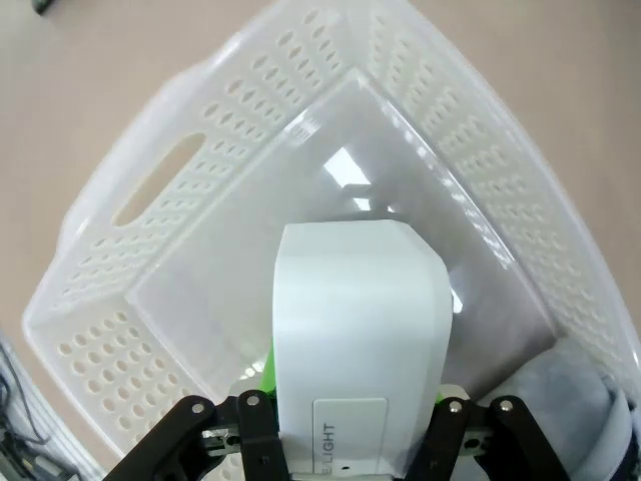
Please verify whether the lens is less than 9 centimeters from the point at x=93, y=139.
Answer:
No
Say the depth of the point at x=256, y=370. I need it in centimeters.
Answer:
19.5 centimeters
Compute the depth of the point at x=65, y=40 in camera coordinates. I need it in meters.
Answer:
0.188 meters
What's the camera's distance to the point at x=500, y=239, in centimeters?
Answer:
16.4 centimeters
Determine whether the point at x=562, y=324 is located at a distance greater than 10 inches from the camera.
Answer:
No
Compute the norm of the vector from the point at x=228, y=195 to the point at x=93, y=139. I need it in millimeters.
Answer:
108 millimeters
